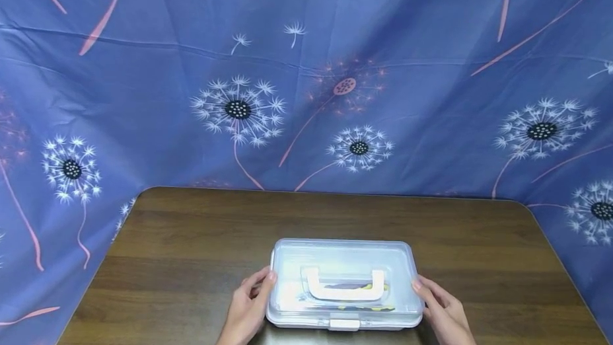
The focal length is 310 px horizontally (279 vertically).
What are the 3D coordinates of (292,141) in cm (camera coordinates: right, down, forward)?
(-3.0, -7.3, 64.9)

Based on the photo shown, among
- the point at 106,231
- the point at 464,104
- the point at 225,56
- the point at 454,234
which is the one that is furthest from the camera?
the point at 454,234

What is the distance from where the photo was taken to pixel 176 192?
830 millimetres

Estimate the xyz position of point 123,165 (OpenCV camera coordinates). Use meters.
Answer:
(-0.403, -0.018, 0.676)

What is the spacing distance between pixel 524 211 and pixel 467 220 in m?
0.18

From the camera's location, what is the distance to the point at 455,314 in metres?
0.49

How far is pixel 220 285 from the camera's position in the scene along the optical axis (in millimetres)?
621

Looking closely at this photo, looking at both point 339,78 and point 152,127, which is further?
point 152,127

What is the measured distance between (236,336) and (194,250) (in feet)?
0.92

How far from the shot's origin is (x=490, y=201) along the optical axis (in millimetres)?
828

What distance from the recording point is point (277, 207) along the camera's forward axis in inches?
30.80

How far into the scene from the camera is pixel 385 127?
2.069ft

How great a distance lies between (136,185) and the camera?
2.424ft

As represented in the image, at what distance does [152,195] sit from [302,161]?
0.43m

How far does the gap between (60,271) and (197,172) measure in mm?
331

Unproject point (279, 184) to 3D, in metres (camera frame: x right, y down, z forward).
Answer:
(-0.070, 0.034, 0.794)

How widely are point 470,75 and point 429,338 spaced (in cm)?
53.6

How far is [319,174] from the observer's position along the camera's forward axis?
2.479 ft

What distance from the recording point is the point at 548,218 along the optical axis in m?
0.75

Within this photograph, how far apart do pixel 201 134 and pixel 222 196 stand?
0.758ft

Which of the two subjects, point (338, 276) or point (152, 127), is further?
point (152, 127)

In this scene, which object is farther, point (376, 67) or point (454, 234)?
point (454, 234)

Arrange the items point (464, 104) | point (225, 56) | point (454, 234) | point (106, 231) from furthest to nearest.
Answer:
point (454, 234), point (106, 231), point (464, 104), point (225, 56)
